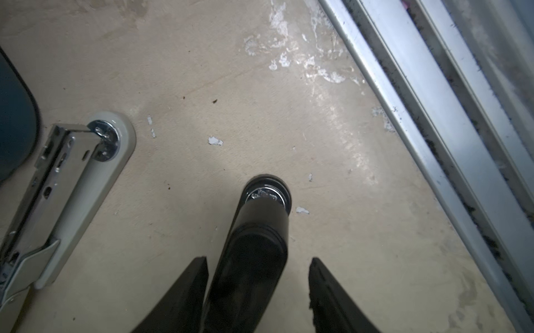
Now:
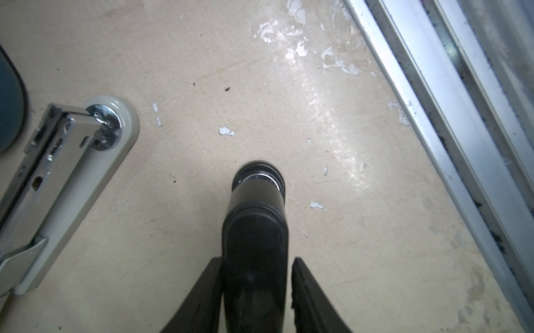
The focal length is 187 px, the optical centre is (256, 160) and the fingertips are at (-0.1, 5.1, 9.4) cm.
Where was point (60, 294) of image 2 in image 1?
[73, 289]
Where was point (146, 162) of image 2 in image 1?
[143, 171]
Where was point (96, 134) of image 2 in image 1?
[97, 147]
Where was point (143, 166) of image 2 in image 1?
[141, 174]
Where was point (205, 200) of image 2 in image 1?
[197, 205]
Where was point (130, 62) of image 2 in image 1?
[126, 79]
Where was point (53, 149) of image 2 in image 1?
[60, 162]
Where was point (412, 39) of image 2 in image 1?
[396, 44]
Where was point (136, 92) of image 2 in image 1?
[132, 107]
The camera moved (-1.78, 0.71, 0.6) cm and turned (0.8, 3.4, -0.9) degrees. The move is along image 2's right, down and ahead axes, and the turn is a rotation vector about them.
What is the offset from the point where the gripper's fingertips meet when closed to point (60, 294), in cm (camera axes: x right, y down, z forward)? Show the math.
Same point in image 1: (73, 289)
Lens distortion: small
With the camera's turn undone = (73, 289) rotated by (-0.8, -3.4, 0.9) degrees = (46, 298)
Parallax in x = 46 − 60 = -14 px
Pixels from centre = 46 − 256 = -210 px
Depth = (focal length × move right − pixels from centre × move ahead) ÷ parallax = (187 × (-1.78) − (-210) × 0.6) ÷ (-14) = (-332.86 − (-126)) ÷ (-14) = -206.86 ÷ (-14) = 14.8 cm
Right of the camera ≈ -15.5 cm
Down from the camera ≈ 10.0 cm
Offset = (right, down, depth) − fingertips = (-15.5, 10.0, 14.8) − (-0.1, 5.1, 9.4) = (-15.4, 4.9, 5.4) cm
If I closed now, would that point be between the fingertips? no
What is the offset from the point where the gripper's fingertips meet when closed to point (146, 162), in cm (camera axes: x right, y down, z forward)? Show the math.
Same point in image 1: (143, 171)
Lens distortion: small
With the camera's turn undone = (143, 171) rotated by (-0.8, -3.4, 0.9) degrees = (127, 172)
Parallax in x = 127 − 146 = -19 px
Pixels from centre = 127 − 256 = -129 px
Depth = (focal length × move right − pixels from centre × move ahead) ÷ parallax = (187 × (-1.78) − (-129) × 0.6) ÷ (-19) = (-332.86 − (-77.4)) ÷ (-19) = -255.46 ÷ (-19) = 13.4 cm
Right of the camera = (x − centre x) × depth ÷ focal length = (146 − 256) × 13.4 ÷ 187 = -7.9 cm
Down from the camera = (y − centre y) × depth ÷ focal length = (162 − 160) × 13.4 ÷ 187 = 0.1 cm
Offset = (right, down, depth) − fingertips = (-7.9, 0.1, 13.4) − (-0.1, 5.1, 9.4) = (-7.8, -5.0, 4.0) cm
If I closed now, would that point be between the fingertips? no
